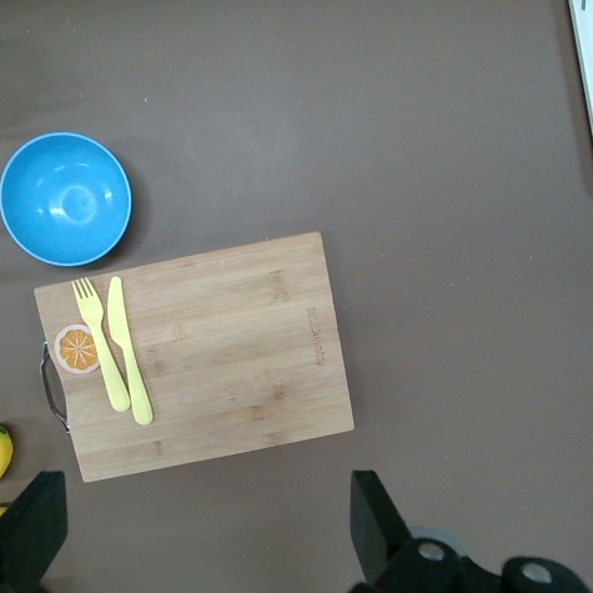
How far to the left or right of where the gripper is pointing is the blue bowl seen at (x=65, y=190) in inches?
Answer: left 7 inches
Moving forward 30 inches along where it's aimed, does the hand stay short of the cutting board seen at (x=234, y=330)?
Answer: no
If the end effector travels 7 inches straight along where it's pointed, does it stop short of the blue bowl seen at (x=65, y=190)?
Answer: yes
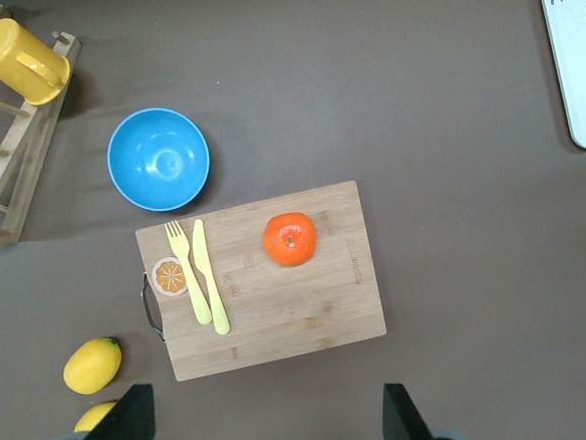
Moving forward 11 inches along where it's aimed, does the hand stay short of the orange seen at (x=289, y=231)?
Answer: yes
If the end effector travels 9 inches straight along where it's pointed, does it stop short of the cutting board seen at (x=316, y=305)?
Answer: yes
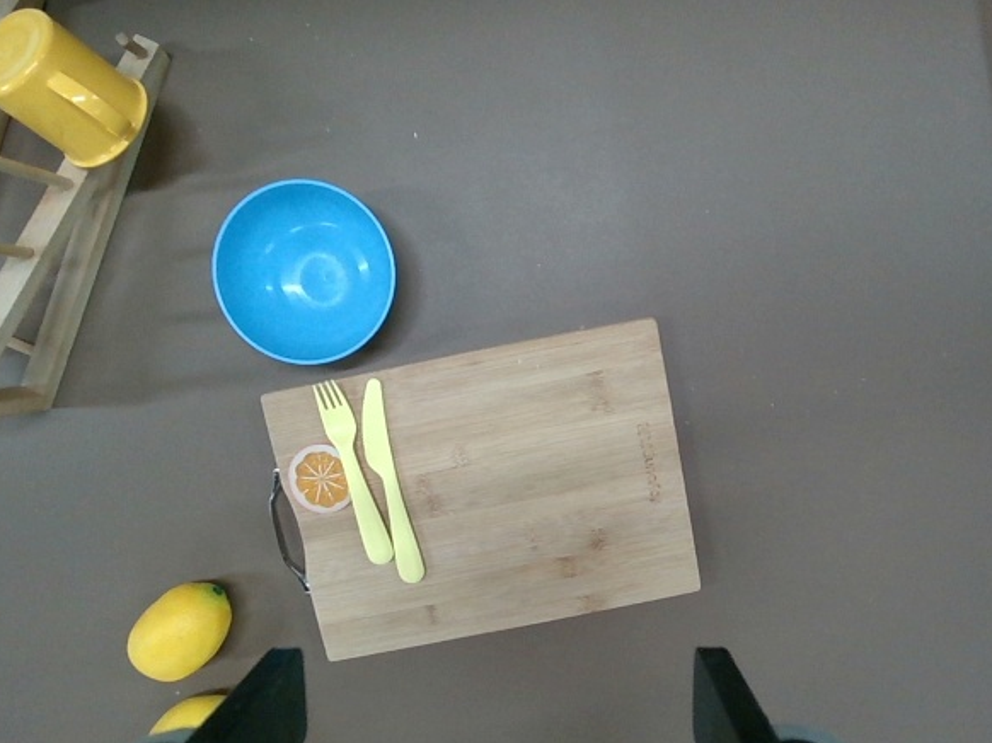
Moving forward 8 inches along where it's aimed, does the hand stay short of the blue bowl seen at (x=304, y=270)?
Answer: yes
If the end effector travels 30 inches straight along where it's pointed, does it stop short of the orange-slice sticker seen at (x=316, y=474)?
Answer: no
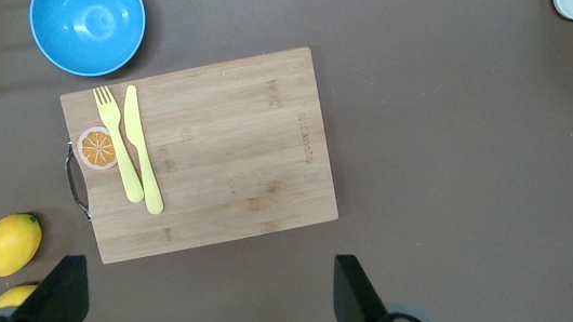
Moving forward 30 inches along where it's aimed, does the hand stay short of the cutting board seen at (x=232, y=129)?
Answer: no
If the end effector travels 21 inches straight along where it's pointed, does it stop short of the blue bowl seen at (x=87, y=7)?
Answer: no
